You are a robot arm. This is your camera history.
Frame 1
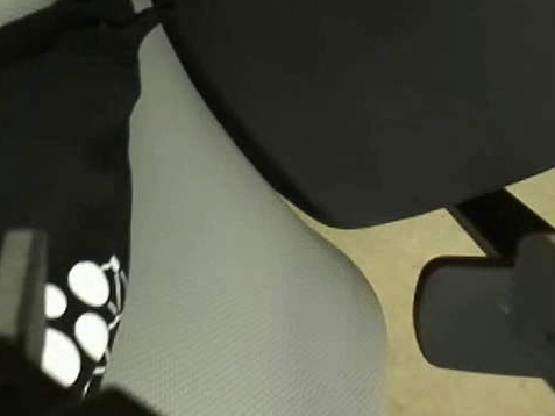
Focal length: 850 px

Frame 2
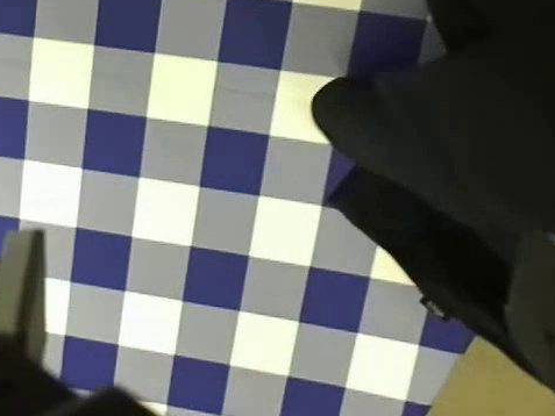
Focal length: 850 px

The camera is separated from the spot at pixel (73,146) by 572 millimeters.
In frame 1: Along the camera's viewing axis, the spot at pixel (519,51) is 816 millimeters out.
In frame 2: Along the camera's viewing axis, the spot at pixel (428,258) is 554 millimeters out.
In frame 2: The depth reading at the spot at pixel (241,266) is 605 millimeters.
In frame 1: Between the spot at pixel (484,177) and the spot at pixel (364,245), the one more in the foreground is the spot at pixel (484,177).
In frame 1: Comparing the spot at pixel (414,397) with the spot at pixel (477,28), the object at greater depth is the spot at pixel (414,397).
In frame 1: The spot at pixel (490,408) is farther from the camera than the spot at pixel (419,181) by 765 millimeters.
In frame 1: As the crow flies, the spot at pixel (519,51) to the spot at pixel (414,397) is 937 millimeters.
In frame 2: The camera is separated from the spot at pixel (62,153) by 573 millimeters.
